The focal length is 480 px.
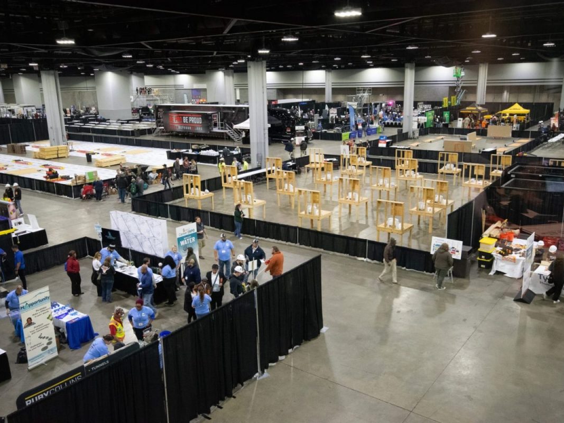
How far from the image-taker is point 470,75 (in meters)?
58.8

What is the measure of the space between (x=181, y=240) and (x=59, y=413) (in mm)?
7748

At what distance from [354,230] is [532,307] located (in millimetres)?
7273

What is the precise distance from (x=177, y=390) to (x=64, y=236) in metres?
12.5

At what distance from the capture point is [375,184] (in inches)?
882

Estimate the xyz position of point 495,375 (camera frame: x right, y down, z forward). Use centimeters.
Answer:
(420, 322, 951)

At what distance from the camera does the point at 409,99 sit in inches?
1657

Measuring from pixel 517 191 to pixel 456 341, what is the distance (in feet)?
27.5

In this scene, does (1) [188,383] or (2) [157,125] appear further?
(2) [157,125]

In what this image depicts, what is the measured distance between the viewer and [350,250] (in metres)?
15.9

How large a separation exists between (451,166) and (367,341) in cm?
1782

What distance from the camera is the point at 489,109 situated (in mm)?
58309

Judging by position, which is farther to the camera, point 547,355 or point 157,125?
point 157,125

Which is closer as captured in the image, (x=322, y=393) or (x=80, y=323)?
(x=322, y=393)

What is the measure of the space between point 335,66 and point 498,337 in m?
48.9

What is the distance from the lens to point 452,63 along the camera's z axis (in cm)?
4337

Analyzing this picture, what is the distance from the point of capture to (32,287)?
14338 mm

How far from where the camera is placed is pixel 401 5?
1199 centimetres

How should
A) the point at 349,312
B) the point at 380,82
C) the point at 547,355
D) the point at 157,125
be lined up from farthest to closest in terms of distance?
the point at 380,82 > the point at 157,125 > the point at 349,312 > the point at 547,355

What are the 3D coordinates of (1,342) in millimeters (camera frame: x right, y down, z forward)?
(-6605, 3084, 11335)

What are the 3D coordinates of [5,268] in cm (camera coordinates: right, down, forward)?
(-840, 174, 1458)

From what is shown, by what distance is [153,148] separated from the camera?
135 feet

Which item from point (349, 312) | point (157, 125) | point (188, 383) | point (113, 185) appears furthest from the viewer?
point (157, 125)
